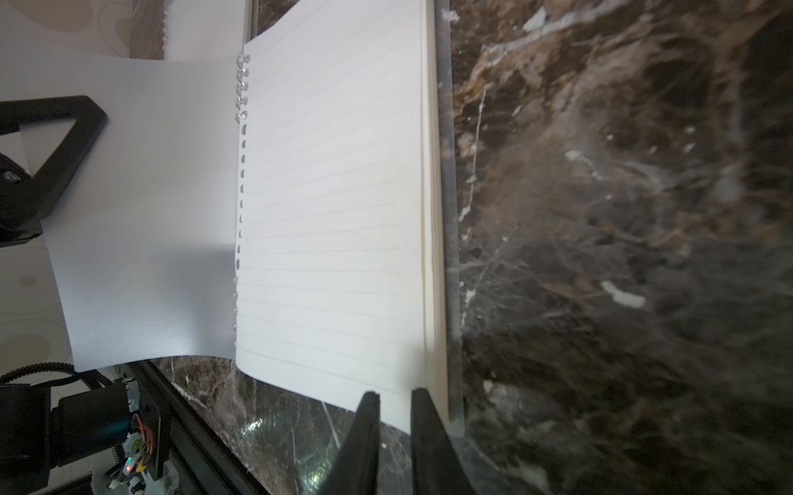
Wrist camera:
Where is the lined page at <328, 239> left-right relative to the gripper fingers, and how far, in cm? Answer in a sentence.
Centering the tool tip on the lined page at <328, 239> calls for a sideways translation of 3.5 centimetres to the left.
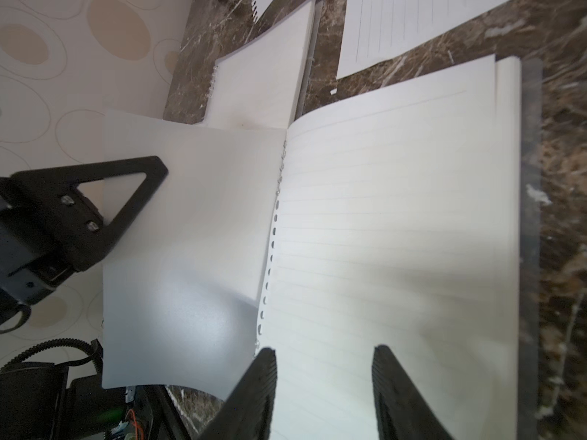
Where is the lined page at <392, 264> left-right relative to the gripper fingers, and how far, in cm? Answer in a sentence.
Centering the tool tip on the lined page at <392, 264> calls for a sideways translation of 3.6 centimetres to the right.
